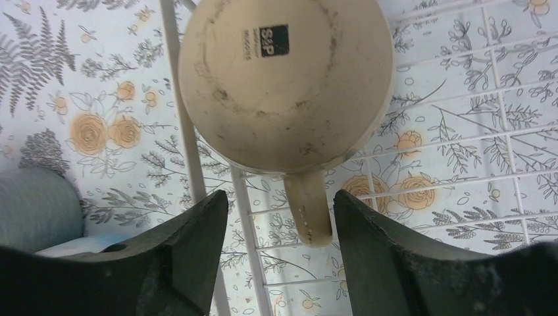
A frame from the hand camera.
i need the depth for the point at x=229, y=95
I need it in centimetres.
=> around 10.3 centimetres
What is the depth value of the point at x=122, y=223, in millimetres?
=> around 270 millimetres
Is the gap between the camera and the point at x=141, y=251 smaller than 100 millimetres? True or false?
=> true
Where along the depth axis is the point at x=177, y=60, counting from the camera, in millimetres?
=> around 141 millimetres
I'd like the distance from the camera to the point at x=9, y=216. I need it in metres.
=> around 0.217 metres
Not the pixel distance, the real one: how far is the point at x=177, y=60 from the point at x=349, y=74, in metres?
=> around 0.088 metres
